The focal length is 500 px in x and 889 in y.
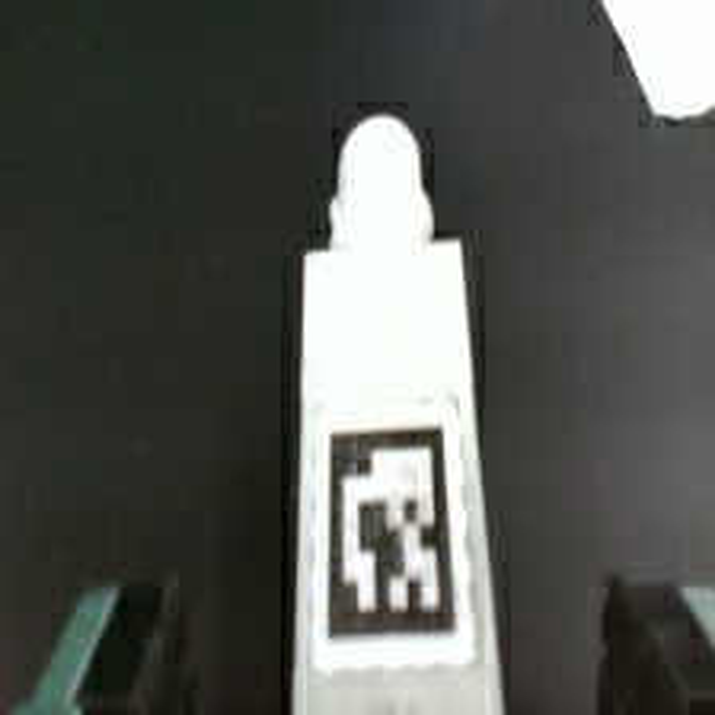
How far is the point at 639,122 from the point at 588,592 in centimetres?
8.2

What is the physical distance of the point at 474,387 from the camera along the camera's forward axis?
0.403 feet

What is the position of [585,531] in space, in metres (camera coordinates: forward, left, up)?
(0.111, -0.049, -0.022)

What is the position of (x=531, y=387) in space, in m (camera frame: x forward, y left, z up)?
(0.122, -0.041, -0.005)

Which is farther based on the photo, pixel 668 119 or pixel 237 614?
pixel 668 119

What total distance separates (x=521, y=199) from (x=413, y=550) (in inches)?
3.15

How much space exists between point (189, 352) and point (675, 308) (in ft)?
0.403

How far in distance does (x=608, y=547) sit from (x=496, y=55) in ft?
0.294

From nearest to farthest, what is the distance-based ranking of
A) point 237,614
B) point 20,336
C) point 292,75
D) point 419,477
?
point 419,477
point 237,614
point 20,336
point 292,75

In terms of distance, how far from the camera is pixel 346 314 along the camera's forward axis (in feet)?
0.311

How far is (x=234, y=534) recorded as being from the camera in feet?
0.377

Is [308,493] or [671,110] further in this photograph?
[671,110]

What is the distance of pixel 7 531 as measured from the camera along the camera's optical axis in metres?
0.118

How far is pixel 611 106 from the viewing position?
147 mm

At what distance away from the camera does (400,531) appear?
0.269 ft

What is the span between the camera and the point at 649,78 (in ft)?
0.490

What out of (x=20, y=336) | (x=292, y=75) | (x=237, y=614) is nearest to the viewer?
(x=237, y=614)

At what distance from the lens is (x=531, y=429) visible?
0.389 ft

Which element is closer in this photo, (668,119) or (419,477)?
(419,477)

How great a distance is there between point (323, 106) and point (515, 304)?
0.067 m

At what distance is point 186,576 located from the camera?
0.370 ft

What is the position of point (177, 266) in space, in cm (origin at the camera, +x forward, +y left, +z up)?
(13.9, 5.1, 1.3)

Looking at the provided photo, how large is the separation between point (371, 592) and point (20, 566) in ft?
0.289
